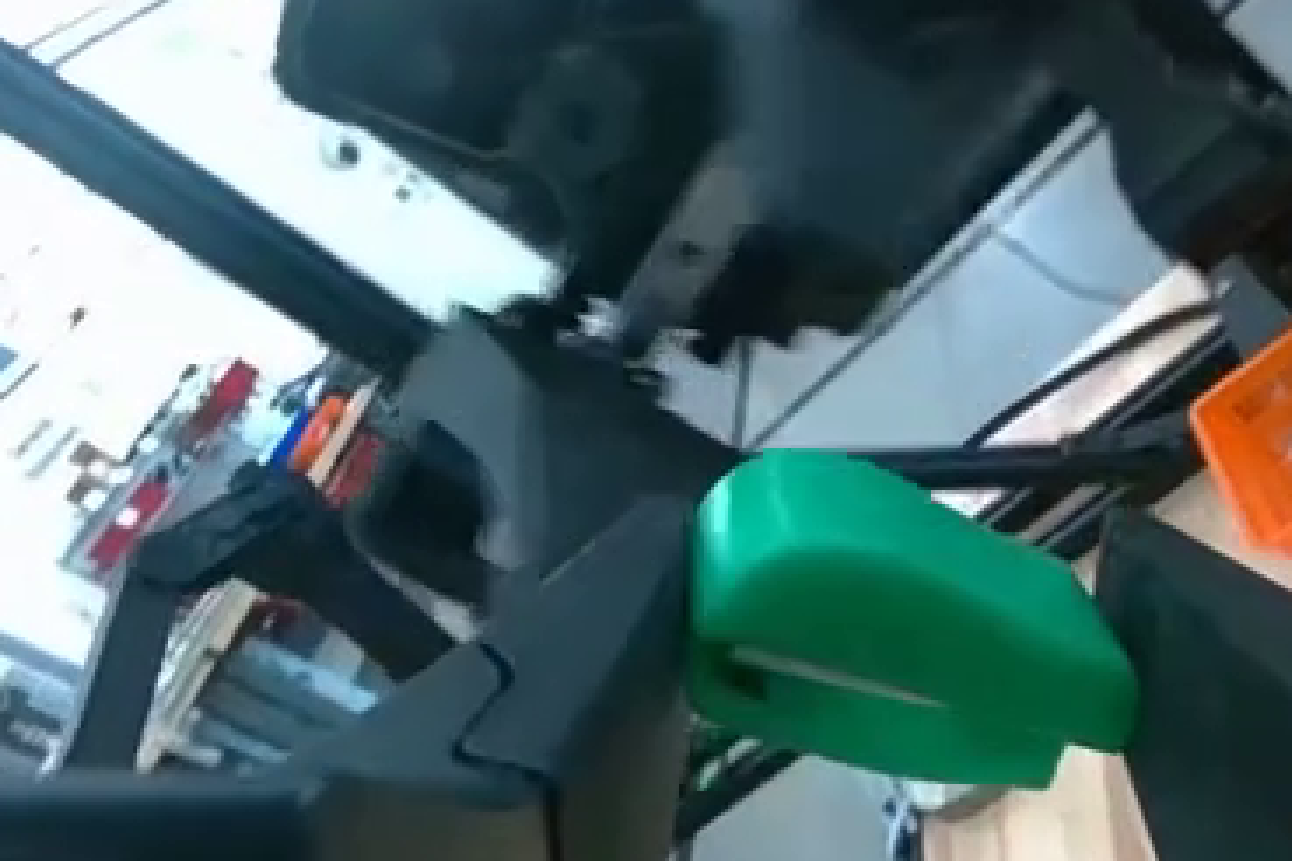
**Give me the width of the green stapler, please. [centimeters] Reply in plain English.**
Close to 2.3 cm.

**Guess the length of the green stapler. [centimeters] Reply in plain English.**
Roughly 3.7 cm.

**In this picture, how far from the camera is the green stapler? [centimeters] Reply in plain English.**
9.0 cm from the camera.

